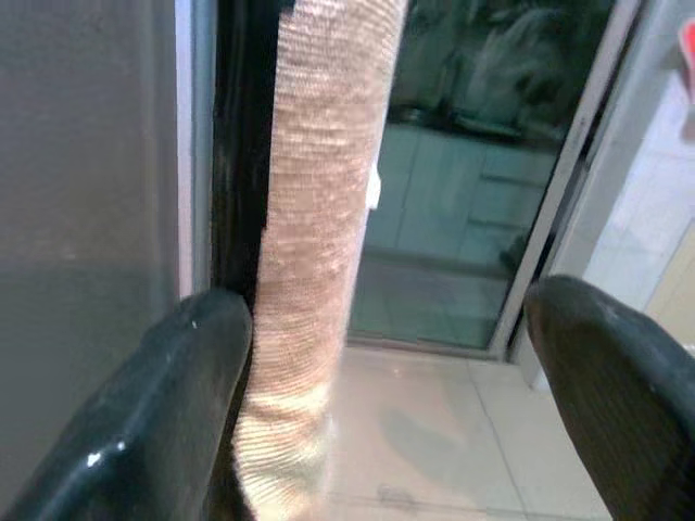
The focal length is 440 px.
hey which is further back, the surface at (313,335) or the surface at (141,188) the surface at (313,335)
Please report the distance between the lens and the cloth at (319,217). 0.093 metres
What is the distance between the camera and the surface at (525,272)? 1.330 metres
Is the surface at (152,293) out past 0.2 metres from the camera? no
